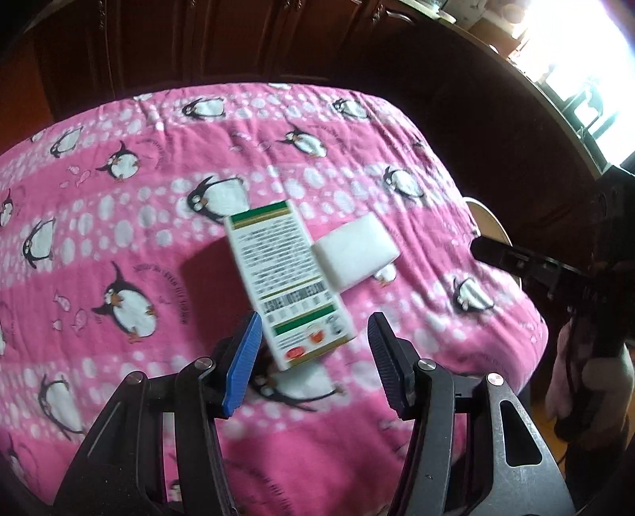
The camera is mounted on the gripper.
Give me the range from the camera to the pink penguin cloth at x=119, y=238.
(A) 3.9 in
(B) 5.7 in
(B)
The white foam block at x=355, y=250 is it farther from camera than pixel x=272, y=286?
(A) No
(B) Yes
(B)
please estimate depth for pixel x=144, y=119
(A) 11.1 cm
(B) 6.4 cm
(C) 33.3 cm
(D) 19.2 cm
(D)
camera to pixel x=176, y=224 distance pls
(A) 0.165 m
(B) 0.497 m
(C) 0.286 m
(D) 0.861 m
(A)
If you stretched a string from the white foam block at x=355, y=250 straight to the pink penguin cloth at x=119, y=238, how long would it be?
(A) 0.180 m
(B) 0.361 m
(A)
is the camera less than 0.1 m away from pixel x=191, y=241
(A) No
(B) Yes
(A)
